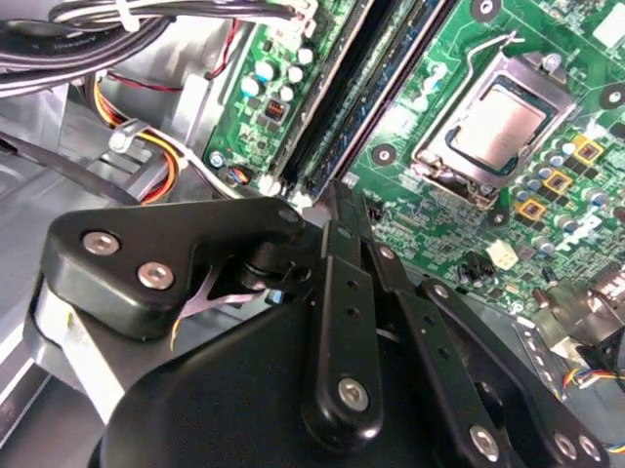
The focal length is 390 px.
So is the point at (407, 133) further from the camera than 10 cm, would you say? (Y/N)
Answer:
Y
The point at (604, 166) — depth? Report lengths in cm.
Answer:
about 19 cm
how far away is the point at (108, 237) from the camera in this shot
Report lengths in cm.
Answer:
about 8 cm
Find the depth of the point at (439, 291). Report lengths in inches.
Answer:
about 5 in
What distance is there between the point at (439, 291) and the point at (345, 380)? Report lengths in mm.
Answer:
about 65 mm
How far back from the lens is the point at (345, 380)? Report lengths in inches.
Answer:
about 3 in
